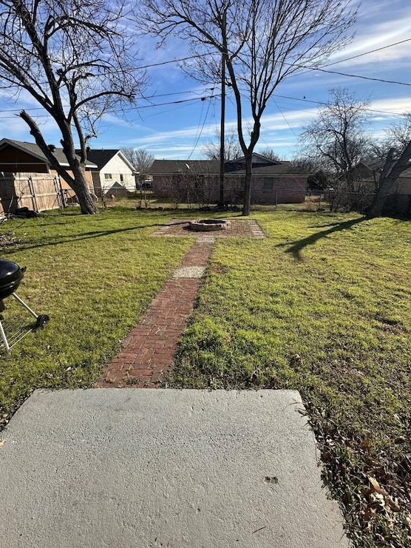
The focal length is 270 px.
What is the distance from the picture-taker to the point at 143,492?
158 centimetres

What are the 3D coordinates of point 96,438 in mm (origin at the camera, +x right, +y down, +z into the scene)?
(-769, 1162, 1935)

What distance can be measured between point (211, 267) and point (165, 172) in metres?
22.5

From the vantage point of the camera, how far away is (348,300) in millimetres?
3954

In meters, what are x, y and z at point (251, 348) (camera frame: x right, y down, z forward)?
(0.50, 0.80, 2.84)

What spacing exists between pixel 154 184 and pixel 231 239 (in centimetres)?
1825

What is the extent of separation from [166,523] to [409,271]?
5975mm

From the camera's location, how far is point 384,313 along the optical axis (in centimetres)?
355

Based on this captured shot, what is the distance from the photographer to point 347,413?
206cm

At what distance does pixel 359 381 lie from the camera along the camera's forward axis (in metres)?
2.38

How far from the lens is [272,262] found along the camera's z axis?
230 inches

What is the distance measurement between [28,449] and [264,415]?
1675 mm

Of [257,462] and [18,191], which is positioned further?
[18,191]

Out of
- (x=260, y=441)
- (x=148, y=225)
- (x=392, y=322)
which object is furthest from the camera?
(x=148, y=225)

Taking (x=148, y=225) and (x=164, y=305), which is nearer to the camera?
(x=164, y=305)

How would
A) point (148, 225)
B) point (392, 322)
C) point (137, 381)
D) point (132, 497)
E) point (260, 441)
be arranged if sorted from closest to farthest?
1. point (132, 497)
2. point (260, 441)
3. point (137, 381)
4. point (392, 322)
5. point (148, 225)

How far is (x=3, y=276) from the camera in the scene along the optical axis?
2529mm

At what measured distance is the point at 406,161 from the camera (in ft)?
36.1

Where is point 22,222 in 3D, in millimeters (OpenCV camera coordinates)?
(-7005, -1969, 10517)

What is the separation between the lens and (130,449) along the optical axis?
184 centimetres

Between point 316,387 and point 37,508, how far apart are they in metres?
2.09

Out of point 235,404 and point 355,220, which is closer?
point 235,404

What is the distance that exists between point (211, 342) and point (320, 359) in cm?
115
